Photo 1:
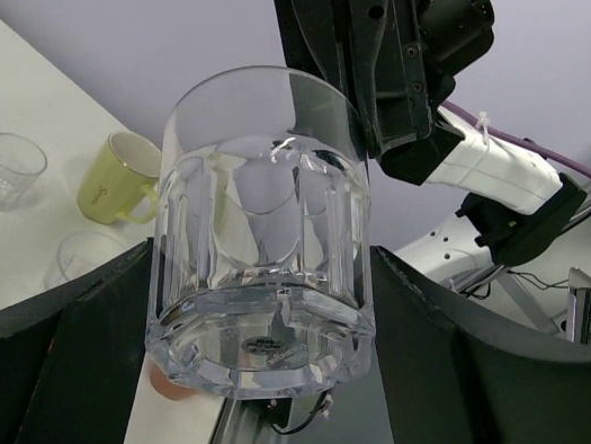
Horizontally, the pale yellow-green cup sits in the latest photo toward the left.
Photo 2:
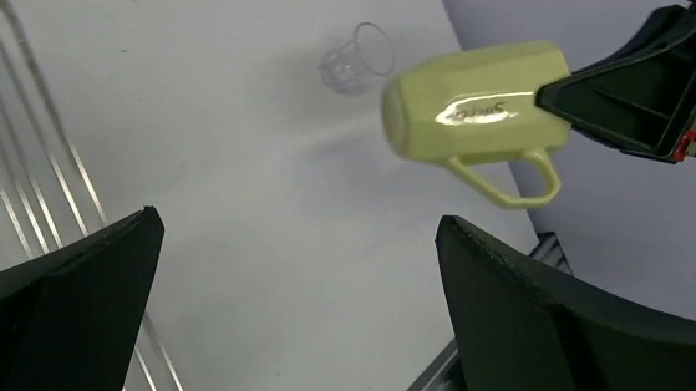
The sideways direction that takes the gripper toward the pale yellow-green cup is right.
